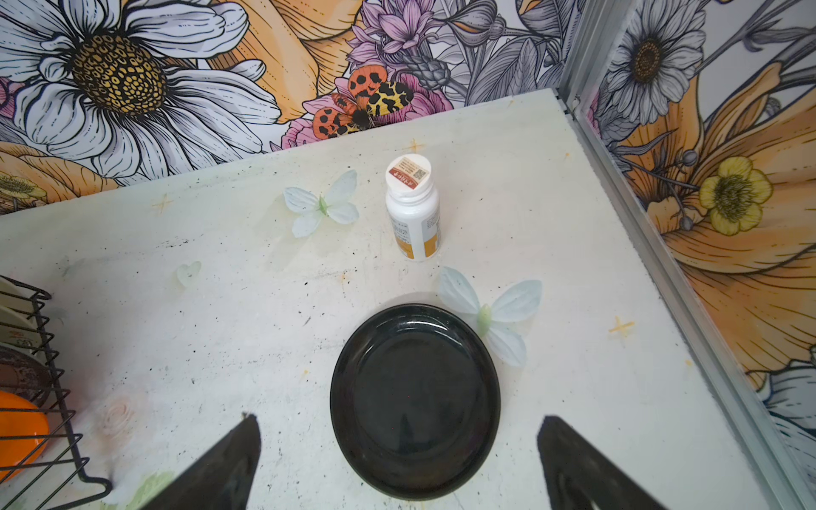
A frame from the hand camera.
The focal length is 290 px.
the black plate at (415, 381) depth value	270 millimetres
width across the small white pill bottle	46 millimetres
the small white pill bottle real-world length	105 millimetres
